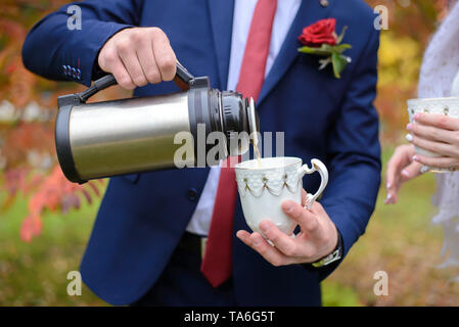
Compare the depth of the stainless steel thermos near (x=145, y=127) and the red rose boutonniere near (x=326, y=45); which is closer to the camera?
the stainless steel thermos
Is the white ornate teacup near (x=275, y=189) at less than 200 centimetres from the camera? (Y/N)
Y
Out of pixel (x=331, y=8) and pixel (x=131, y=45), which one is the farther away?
pixel (x=331, y=8)
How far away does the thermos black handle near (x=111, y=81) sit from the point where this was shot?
roughly 87.5 centimetres
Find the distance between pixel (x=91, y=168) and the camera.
roughly 86.7 centimetres
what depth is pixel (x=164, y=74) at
roughly 84.9 centimetres
